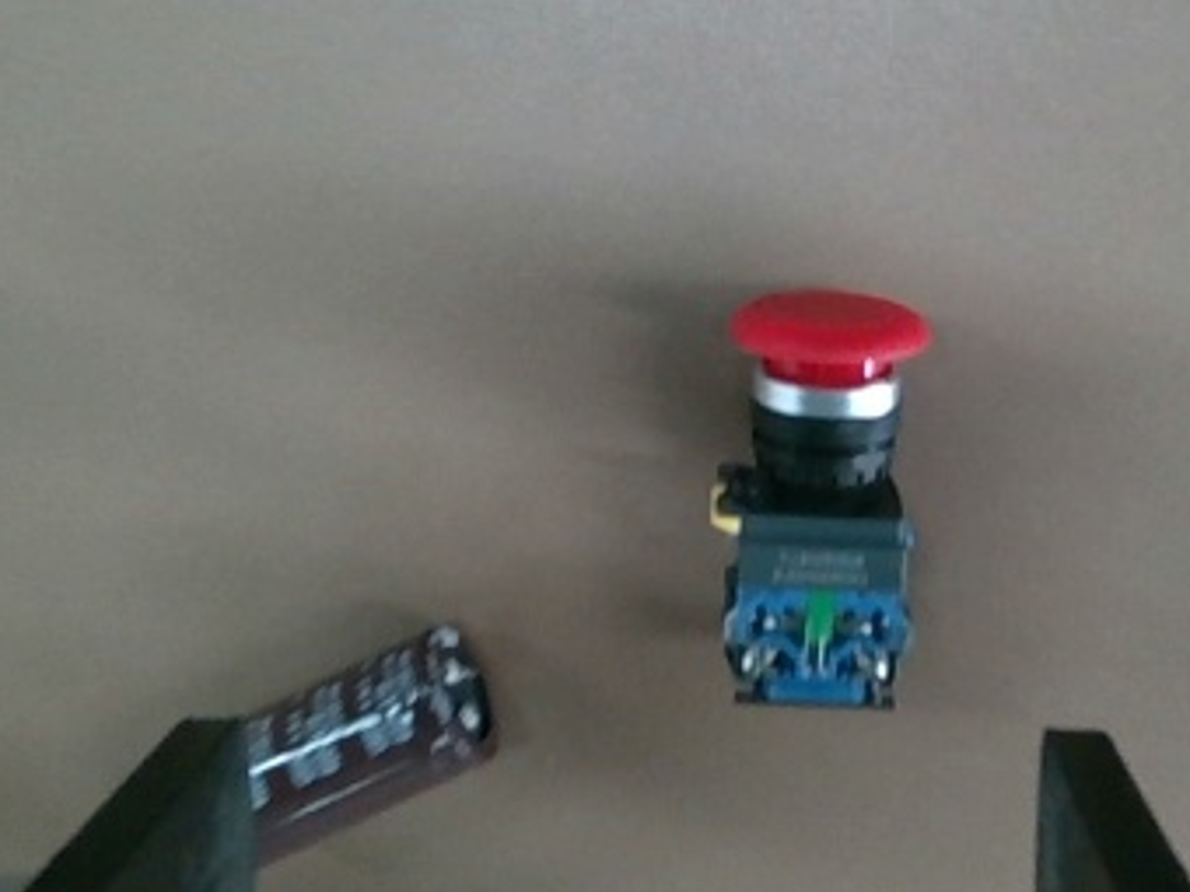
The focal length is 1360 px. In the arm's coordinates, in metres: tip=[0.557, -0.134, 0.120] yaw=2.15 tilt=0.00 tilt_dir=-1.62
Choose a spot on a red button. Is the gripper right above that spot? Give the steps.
Red button: at (831, 477)
Going straight down, the gripper lands at: (691, 483)
Offset right in the picture: about 0.028 m
Offset up in the picture: about 0.008 m
Picture right, in the arm's axes = (cos(yaw), sin(yaw)) = (cos(2.15), sin(2.15)) = (-0.547, 0.837)
Picture up, in the arm's axes = (-sin(yaw), cos(yaw)) = (-0.837, -0.547)
Move = offset right * picture right + offset up * picture up = 0.028 * (-0.547, 0.837) + 0.008 * (-0.837, -0.547) = (-0.022, 0.019) m
Goal = tip + move = (0.557, -0.134) + (-0.022, 0.019) = (0.535, -0.115) m
Distance to move = sqrt((-0.022)^2 + 0.019^2) = 0.029 m
Lined up (within 0.02 m)? 0.029 >= 0.02, so no
